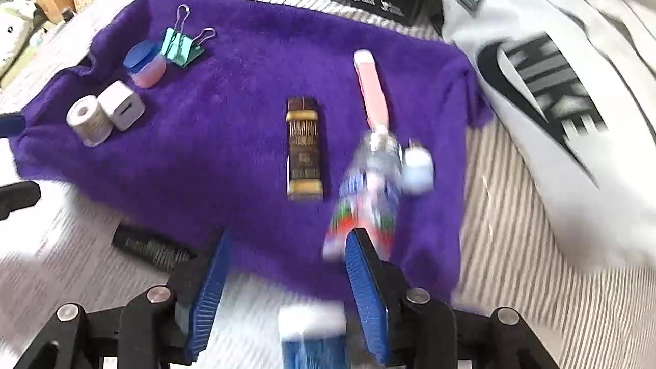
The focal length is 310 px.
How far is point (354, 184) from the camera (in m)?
0.174
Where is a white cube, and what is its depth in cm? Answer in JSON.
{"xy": [121, 105], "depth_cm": 22.1}
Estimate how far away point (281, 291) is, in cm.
17.8
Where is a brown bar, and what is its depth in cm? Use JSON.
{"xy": [305, 156], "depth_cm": 20.8}
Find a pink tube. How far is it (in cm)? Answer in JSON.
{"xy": [371, 89], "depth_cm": 23.5}
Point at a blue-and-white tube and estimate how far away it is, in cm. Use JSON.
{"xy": [315, 360], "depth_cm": 12.8}
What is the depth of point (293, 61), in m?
0.267
